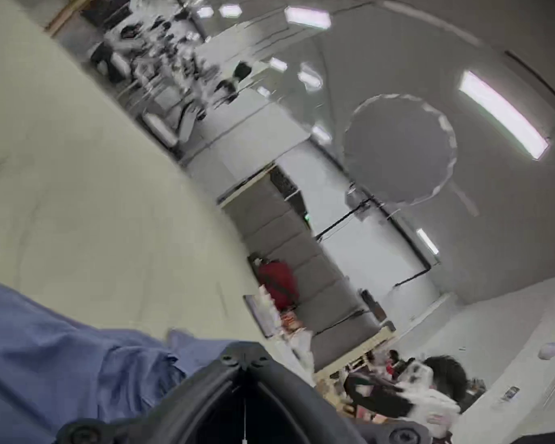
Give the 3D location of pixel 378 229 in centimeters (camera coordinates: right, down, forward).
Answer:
(334.0, 20.6, 718.9)

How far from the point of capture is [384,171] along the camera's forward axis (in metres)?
1.499

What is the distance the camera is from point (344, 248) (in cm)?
727.3

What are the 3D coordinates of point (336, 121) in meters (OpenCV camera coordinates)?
(2.419, -3.976, 8.515)

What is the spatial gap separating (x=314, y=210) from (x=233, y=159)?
4604 millimetres

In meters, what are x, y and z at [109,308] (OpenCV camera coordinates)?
(-0.192, 0.097, 0.202)

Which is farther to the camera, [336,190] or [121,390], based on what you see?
[336,190]

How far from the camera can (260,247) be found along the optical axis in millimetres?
1245

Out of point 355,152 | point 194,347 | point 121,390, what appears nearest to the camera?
point 121,390

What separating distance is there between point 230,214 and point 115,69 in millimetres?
3018

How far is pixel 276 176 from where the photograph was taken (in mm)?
4932

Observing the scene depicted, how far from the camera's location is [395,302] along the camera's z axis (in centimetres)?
692.0

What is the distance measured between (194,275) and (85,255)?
292 mm

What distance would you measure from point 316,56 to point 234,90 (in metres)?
5.936

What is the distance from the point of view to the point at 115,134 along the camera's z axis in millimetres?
524

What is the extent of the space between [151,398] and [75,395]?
0.277 ft

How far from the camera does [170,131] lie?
2.267 m

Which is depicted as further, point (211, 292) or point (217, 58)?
point (217, 58)

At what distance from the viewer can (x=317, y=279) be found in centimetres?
108.4

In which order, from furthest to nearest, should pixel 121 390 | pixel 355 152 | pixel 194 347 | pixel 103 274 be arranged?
pixel 355 152 → pixel 194 347 → pixel 103 274 → pixel 121 390

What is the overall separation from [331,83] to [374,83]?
80.44 inches

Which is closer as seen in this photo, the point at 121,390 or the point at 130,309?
the point at 121,390

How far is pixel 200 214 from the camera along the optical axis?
0.867 meters
